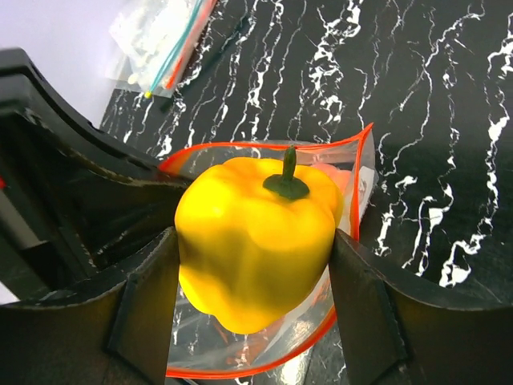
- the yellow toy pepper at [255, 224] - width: 68 mm
